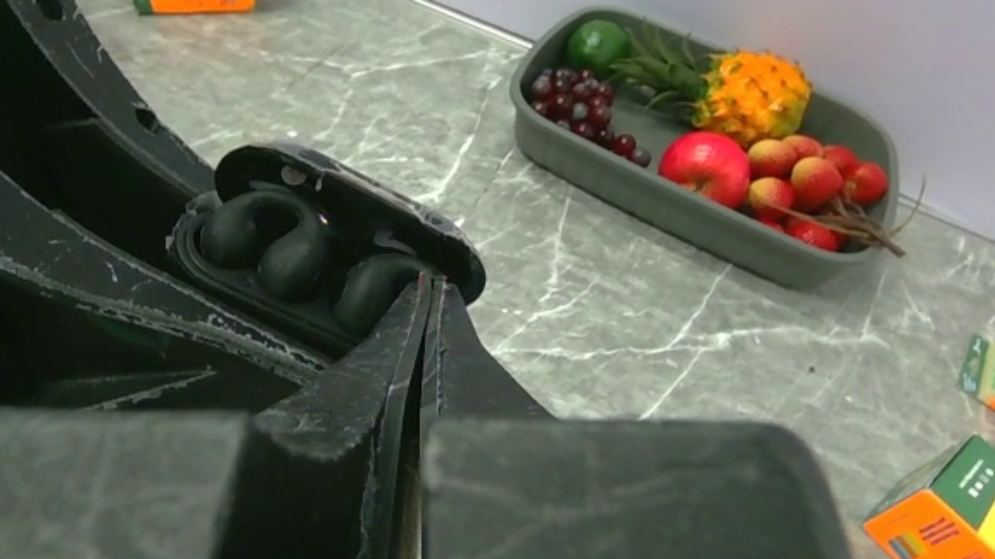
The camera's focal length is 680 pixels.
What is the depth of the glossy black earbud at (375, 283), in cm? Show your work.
True size ≈ 2.1 cm
Edge pixels: (339, 323), (403, 253)
Size in pixels = √((403 - 339)² + (323 - 253)²) = 95 px
Distance from the camera = focal length · true size / size in pixels = 680 · 2.1 / 95 = 15.0 cm
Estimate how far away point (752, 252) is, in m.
0.571
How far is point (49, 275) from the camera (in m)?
0.119
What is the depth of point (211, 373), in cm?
13.8
